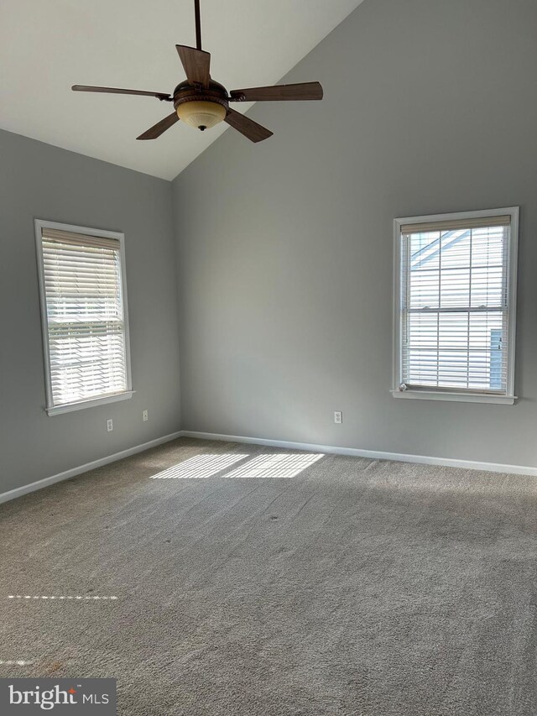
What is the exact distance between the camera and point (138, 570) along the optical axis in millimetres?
2926

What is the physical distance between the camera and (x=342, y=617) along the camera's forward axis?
2.45 meters

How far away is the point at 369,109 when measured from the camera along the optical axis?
4598 millimetres

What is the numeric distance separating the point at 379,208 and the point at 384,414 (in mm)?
1864

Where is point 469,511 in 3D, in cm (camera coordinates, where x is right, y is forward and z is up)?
(140, 363, -107)

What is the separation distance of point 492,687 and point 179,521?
2.17 metres

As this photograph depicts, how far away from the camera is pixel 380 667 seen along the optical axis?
2107 millimetres

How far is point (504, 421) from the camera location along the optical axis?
14.2 feet

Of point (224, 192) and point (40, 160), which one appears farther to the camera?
point (224, 192)

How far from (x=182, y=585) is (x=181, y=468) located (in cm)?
202

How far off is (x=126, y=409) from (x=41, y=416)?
1.01 m

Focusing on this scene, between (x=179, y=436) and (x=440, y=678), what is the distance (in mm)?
4219

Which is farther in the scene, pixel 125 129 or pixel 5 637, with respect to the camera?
pixel 125 129

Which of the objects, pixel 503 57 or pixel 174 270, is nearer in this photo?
pixel 503 57

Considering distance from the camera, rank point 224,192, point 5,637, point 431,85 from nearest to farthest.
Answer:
point 5,637 → point 431,85 → point 224,192

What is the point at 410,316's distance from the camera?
4637 mm

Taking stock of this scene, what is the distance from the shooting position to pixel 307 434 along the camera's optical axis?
5.21m

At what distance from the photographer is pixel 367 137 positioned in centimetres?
462

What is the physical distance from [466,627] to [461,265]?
9.62 ft

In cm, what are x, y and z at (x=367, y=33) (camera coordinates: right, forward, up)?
(87, 454, 284)

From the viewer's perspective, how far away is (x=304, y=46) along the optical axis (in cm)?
473

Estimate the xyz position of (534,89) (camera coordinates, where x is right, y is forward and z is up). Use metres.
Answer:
(2.04, 3.99, 2.06)

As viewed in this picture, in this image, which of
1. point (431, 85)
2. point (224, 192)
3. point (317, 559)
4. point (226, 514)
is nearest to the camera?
point (317, 559)
